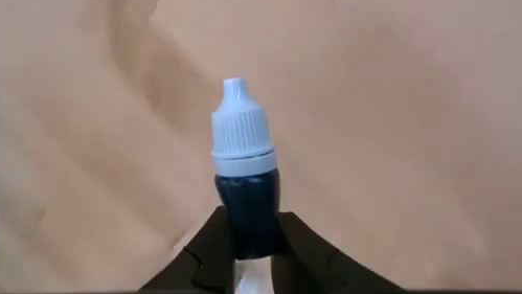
At its longest, the small blue-capped bottle at (243, 147) measures roughly 4.9cm.
From the image, the width of the small blue-capped bottle at (243, 147) is estimated at 1.6cm.
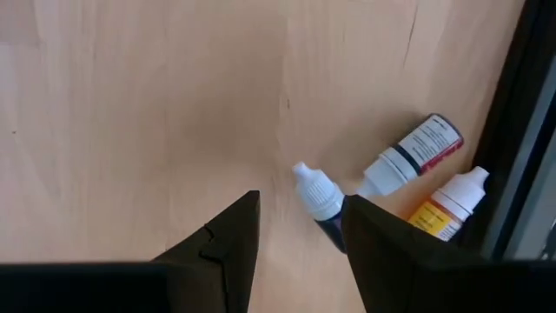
At its longest, the white cap at (319, 191) measures roughly 2.7cm.
From the image, the width of the white cap at (319, 191) is estimated at 1.5cm.
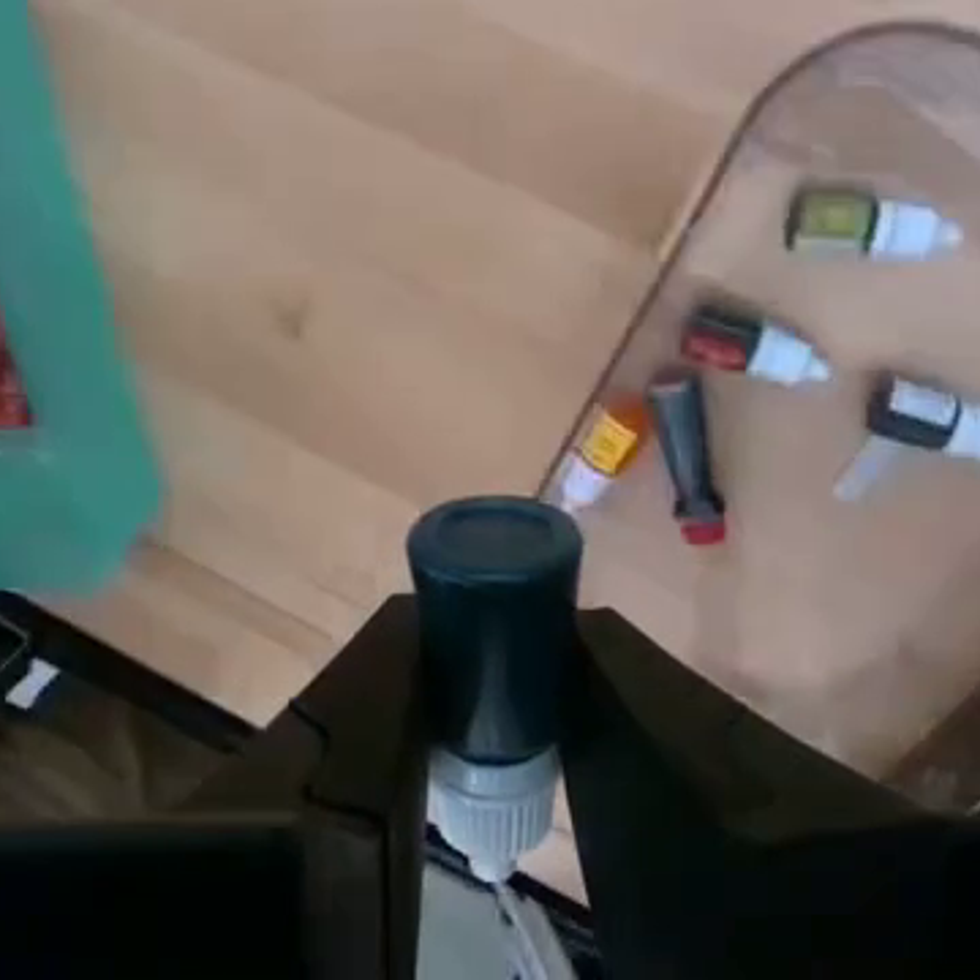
At its longest, the black cap at (494, 545) measures roughly 2.9cm.
From the image, the width of the black cap at (494, 545) is estimated at 1.6cm.
